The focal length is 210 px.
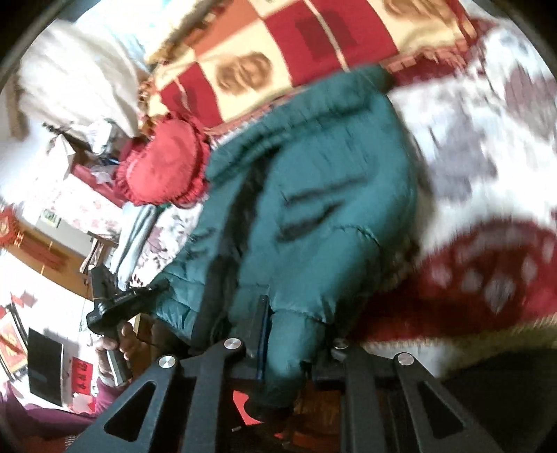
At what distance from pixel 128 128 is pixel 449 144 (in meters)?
1.283

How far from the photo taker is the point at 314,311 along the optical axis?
0.094m

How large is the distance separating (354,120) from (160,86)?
32.19 inches

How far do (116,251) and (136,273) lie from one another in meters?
0.180

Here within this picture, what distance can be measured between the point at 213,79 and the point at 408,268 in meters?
0.727

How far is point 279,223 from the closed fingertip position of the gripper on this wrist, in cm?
12.9

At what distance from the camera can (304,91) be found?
0.339 m

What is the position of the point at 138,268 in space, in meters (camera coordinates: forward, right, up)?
(0.668, -0.526, -0.077)

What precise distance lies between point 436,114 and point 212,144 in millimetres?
688

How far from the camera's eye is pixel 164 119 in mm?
678

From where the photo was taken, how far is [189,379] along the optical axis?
0.211ft

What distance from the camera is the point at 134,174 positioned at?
2.335 ft

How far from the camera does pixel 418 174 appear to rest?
0.175 metres

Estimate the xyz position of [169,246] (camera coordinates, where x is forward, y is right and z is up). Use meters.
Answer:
(0.689, -0.392, 0.004)

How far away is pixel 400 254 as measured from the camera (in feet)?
0.539

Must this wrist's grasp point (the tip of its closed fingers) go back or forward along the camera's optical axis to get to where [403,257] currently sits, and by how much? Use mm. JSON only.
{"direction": "forward", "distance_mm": 33}

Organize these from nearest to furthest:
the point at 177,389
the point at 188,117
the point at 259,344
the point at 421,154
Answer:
the point at 177,389 → the point at 259,344 → the point at 421,154 → the point at 188,117

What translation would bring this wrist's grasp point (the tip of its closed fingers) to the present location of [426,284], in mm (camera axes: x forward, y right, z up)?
(14, 117, 6)

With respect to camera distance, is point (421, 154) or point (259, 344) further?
point (421, 154)

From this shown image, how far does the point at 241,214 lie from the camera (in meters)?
0.316

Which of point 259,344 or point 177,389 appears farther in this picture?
point 259,344

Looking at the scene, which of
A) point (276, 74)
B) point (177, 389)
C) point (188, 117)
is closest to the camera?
point (177, 389)

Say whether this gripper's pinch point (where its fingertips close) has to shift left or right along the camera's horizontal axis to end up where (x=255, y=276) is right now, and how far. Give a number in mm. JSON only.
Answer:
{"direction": "left", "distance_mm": 28}

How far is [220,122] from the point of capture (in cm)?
59.8

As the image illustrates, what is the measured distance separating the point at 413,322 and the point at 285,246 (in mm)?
142

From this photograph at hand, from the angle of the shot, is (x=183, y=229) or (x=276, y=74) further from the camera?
(x=183, y=229)

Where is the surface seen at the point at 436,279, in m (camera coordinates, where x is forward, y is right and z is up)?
(0.138, 0.125, -0.026)
